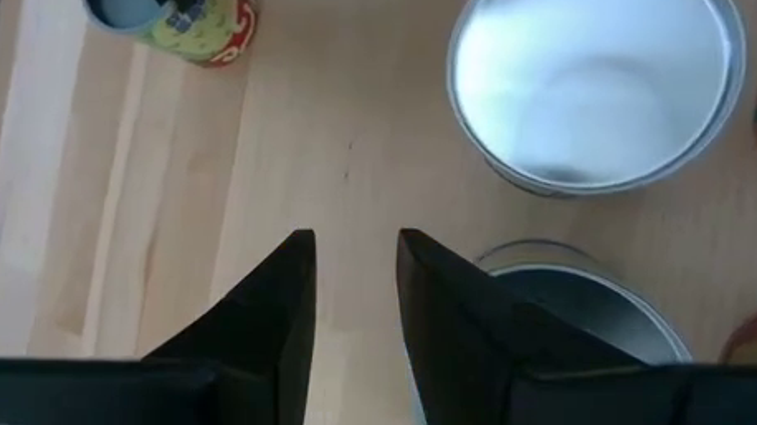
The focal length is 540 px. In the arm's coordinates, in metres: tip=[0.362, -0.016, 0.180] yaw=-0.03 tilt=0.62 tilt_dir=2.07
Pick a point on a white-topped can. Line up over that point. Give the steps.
White-topped can: pixel (592, 62)
Spot straight below the gripper: (444, 249)
Offset right in the picture: about 0.054 m
Offset up in the picture: about 0.048 m
Picture right, in the arm's axes = (cos(yaw), sin(yaw)) = (cos(-0.03), sin(-0.03)) = (1.000, -0.030)
Picture up, in the arm's axes = (-sin(yaw), cos(yaw)) = (0.030, 1.000)
Move = offset right * picture right + offset up * picture up = 0.054 * (1.000, -0.030) + 0.048 * (0.030, 1.000) = (0.055, 0.046) m
New position = tip + move = (0.362, -0.016) + (0.055, 0.046) = (0.417, 0.030) m
Length of the move = sqrt(0.055^2 + 0.046^2) = 0.072 m
Lined up before the move (within 0.02 m)? 0.072 >= 0.02, so no
